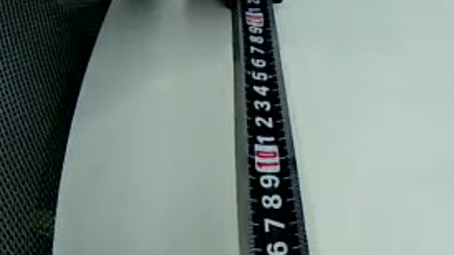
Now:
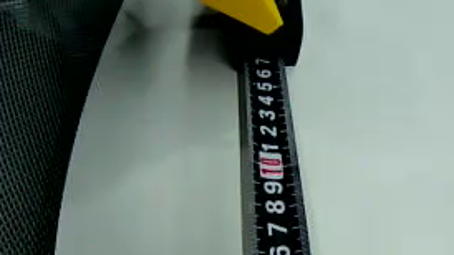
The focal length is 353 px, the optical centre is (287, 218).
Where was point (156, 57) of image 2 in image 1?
[158, 7]
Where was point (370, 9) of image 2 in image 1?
out of view
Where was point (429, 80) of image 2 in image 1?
[405, 18]
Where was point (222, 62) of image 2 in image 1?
[217, 4]
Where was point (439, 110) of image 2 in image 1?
[414, 41]
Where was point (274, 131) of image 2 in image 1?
[261, 52]
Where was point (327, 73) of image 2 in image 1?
[311, 13]
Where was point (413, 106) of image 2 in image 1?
[389, 38]
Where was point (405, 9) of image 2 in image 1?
out of view
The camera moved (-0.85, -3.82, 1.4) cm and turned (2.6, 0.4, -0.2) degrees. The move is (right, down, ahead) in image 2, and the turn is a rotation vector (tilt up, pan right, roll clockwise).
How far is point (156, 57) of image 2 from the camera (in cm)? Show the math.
Same point in image 1: (158, 7)
Lens distortion: too large to triangulate
Depth ~ 20.0 cm
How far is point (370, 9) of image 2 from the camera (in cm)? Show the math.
Same point in image 1: out of view, so can't triangulate
Depth ~ 21.1 cm
